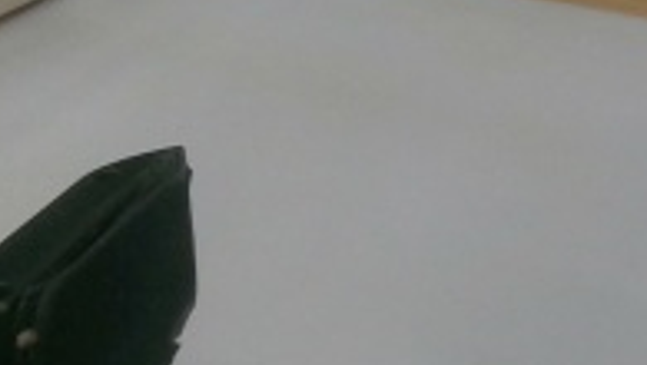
Let me know the depth of the surface at (316, 217).
[a] 59.3cm [b] 14.2cm [c] 29.0cm
Answer:
c
Identify whichever of the surface at (18, 360) and the surface at (602, 87) lies farther from the camera.
[a] the surface at (18, 360) [b] the surface at (602, 87)
Answer:
b
The surface at (220, 14) — depth?
[a] 43.7cm [b] 21.8cm
Answer:
a
distance camera the surface at (645, 253)
[a] 14.6cm [b] 25.8cm
Answer:
b
how far between the surface at (316, 217) and the surface at (220, 14)
[a] 19.5cm [b] 8.9cm [c] 93.8cm [d] 42.7cm
Answer:
a
Which is the far one, the surface at (403, 204) or the surface at (94, 61)?
[a] the surface at (94, 61) [b] the surface at (403, 204)
Answer:
a
need distance the surface at (645, 253) to the surface at (18, 360)
[a] 24.2cm [b] 48.9cm
Answer:
a
